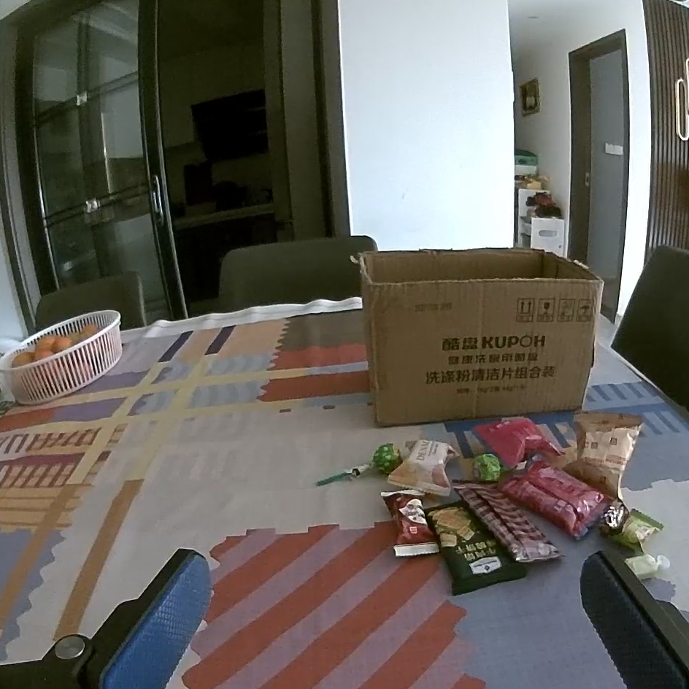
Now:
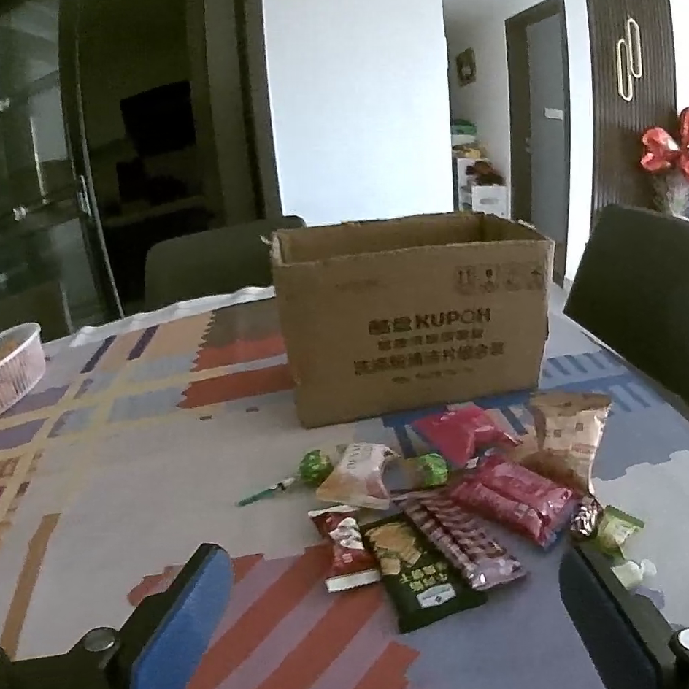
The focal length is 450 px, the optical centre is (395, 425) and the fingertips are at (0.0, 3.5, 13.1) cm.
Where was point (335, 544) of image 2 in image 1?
[404, 518]
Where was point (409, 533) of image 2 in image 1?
[465, 516]
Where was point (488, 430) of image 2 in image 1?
[536, 439]
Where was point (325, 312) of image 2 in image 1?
[405, 328]
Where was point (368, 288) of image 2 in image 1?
[443, 310]
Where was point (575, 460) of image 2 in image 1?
[608, 469]
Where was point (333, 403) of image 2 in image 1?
[405, 407]
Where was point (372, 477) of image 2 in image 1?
[437, 469]
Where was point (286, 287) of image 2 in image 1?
[373, 304]
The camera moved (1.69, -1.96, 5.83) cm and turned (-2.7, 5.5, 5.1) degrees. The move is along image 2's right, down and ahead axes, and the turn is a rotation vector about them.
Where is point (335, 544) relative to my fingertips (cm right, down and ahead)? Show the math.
Match in image 1: (404, 518)
Lens distortion: small
With the camera's turn undone = (404, 518) rotated by (2.7, -5.5, -5.1) degrees = (368, 497)
Parallax in y = 497 - 544 = -47 px
Pixels from centre = 497 - 425 = 72 px
Depth = (focal length * move down - pixels from centre * move ahead) / parallax = (450 * (-1.96) - 72 * 5.83) / (-47) = (-882 - 419.76) / (-47) = -1301.76 / (-47) = 27.7 cm
Right of the camera ~ -3.8 cm
Down from the camera ~ 7.5 cm
From the fingertips = (right, down, depth) - fingertips = (-3.8, 7.5, 27.7) - (0.0, 3.5, 13.1) = (-3.8, 4.0, 14.6) cm
Would the fingertips close on that exact spot? no
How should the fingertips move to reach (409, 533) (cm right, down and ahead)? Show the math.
Match in image 1: (465, 516)
Lens distortion: small
With the camera's turn undone = (465, 516) rotated by (2.7, -5.5, -5.1) degrees = (428, 489)
Parallax in y = 489 - 533 = -44 px
Pixels from centre = 489 - 425 = 64 px
Depth = (focal length * move down - pixels from centre * move ahead) / parallax = (450 * (-1.96) - 64 * 5.83) / (-44) = (-882 - 373.12) / (-44) = -1255.12 / (-44) = 28.5 cm
Right of the camera = (x - centre x) * depth / focal length = (409 - 395) * 28.5 / 450 = 0.9 cm
Down from the camera = (y - centre y) * depth / focal length = (533 - 425) * 28.5 / 450 = 6.8 cm
From the fingertips = (right, down, depth) - fingertips = (0.9, 6.8, 28.5) - (0.0, 3.5, 13.1) = (0.9, 3.3, 15.4) cm
Would the fingertips close on that exact spot? no
